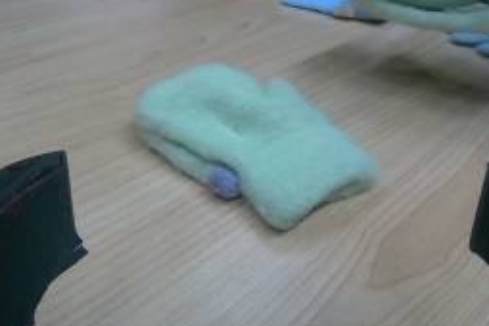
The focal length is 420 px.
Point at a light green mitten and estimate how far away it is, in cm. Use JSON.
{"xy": [238, 131], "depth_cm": 19.9}
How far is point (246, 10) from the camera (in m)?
0.388
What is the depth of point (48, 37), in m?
0.332
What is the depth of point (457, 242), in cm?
16.8
